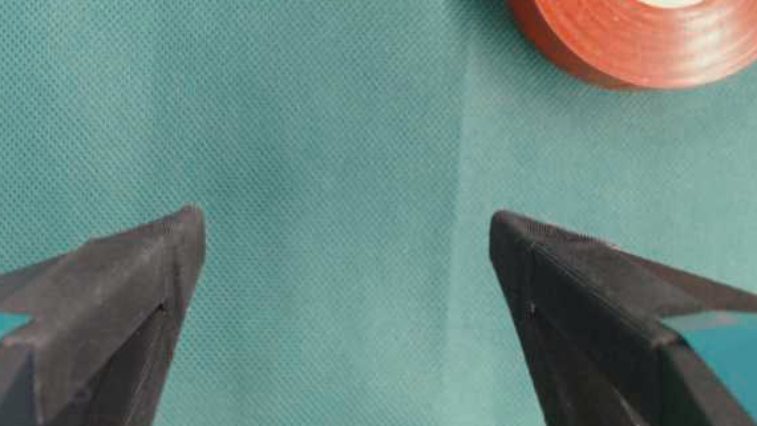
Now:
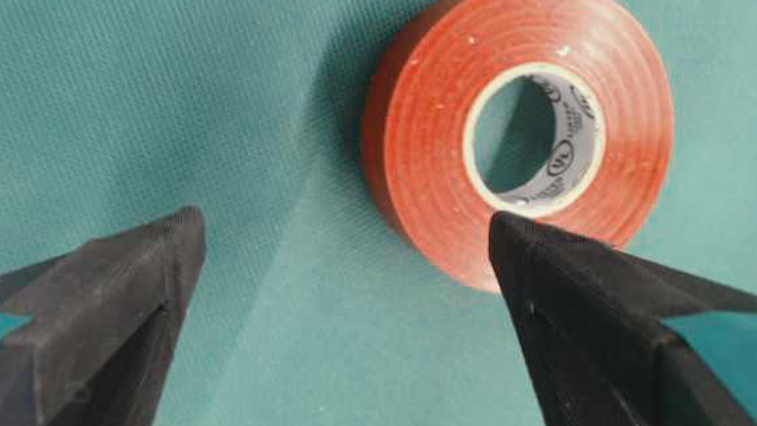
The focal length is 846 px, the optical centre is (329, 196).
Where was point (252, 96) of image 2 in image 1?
out of view
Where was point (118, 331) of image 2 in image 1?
on the gripper
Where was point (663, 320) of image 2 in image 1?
on the gripper
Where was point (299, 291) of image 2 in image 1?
[496, 152]
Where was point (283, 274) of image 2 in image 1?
[475, 140]
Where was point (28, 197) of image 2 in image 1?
[234, 135]
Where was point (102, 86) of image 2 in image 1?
[265, 22]
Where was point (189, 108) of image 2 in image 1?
[343, 16]
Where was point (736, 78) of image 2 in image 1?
out of view
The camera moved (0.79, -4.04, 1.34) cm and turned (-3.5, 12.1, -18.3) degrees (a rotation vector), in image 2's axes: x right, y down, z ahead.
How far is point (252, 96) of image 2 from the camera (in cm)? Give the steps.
In image 1: out of view, so can't triangulate
Depth by eye ≈ 19.3 cm
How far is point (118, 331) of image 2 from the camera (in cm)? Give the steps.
In image 1: it moves with the camera, so can't triangulate
Depth by eye ≈ 11.7 cm
